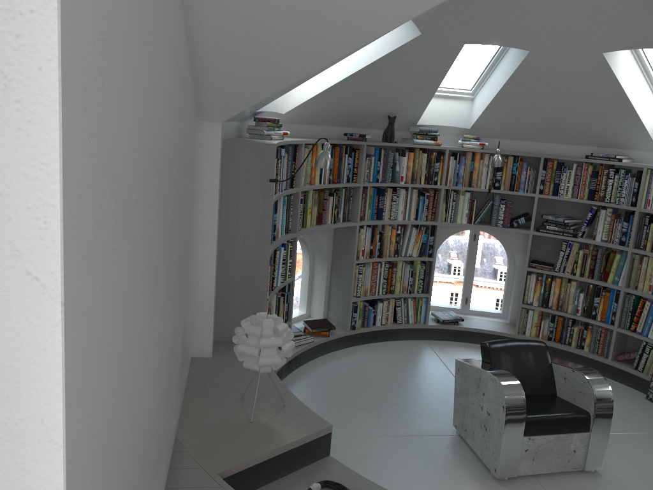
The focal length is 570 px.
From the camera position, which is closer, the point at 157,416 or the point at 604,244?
the point at 157,416

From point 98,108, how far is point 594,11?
4.20m

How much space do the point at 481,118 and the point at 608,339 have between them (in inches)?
97.6

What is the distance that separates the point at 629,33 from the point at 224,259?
338 centimetres

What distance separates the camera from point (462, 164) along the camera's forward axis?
572cm

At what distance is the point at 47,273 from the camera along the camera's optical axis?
2.62 ft

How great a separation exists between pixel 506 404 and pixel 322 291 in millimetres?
2556

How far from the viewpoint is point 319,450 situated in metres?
2.89

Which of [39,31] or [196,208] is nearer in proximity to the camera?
[39,31]

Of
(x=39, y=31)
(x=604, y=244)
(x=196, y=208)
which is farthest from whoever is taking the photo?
(x=604, y=244)

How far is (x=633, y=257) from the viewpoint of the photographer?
5.27 metres

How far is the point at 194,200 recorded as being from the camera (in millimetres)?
3226

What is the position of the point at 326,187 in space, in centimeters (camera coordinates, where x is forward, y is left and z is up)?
(501, 0, 36)

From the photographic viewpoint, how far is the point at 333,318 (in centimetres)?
580

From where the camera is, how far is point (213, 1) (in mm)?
2160

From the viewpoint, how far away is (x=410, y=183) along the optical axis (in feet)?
18.7

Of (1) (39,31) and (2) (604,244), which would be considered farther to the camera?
(2) (604,244)

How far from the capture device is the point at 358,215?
5.41 m

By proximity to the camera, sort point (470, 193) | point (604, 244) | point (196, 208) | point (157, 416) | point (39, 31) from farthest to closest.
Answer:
point (470, 193) → point (604, 244) → point (196, 208) → point (157, 416) → point (39, 31)

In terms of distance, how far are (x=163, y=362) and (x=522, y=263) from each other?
4.88m

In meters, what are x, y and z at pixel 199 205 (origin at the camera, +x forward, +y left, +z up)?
(3.40, 0.76, 0.14)

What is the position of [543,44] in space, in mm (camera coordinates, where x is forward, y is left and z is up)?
(4596, -1766, 1493)

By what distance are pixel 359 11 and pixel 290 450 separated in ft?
6.64
